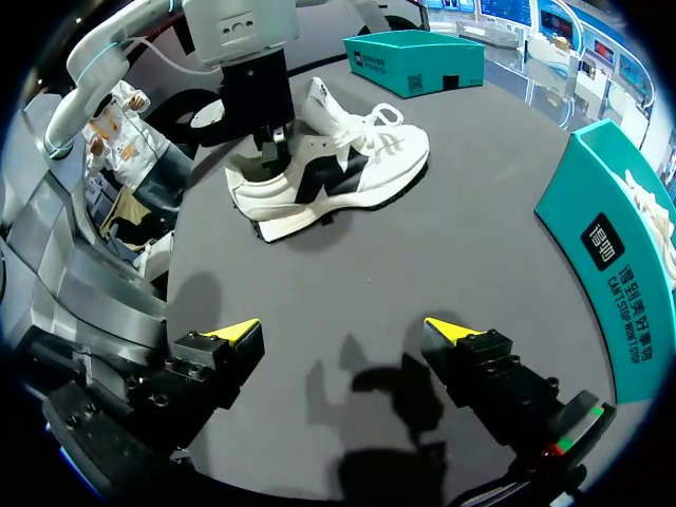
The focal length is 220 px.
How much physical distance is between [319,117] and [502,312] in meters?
0.292

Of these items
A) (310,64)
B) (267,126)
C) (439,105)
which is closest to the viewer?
(267,126)

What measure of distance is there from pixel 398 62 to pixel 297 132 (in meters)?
0.369

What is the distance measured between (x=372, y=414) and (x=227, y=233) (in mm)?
344

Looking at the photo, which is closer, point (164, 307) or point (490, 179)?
point (490, 179)

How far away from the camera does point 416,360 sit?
0.194 metres

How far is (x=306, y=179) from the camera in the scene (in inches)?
9.77

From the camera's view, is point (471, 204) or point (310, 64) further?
point (310, 64)

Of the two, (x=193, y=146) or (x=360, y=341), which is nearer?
(x=360, y=341)

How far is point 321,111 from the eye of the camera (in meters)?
0.213

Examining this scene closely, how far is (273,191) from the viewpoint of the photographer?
0.811ft

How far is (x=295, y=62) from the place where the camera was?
1865 mm

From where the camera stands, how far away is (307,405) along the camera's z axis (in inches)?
7.58

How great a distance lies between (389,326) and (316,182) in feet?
0.593

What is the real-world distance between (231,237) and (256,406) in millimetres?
263

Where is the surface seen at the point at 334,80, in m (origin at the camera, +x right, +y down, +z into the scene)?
(-0.021, -0.565, 0.626)

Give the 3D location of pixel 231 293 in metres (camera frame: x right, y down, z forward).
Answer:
(-0.155, 0.070, 0.288)

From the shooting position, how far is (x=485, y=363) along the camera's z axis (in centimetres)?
6.2

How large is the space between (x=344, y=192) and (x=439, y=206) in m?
0.129

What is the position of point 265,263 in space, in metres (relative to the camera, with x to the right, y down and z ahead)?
(-0.104, 0.027, 0.299)

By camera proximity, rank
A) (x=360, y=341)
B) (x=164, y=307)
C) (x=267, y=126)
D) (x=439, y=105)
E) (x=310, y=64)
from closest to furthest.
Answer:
1. (x=267, y=126)
2. (x=360, y=341)
3. (x=439, y=105)
4. (x=164, y=307)
5. (x=310, y=64)

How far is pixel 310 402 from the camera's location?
194 mm

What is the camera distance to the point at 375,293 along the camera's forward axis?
24.2 centimetres
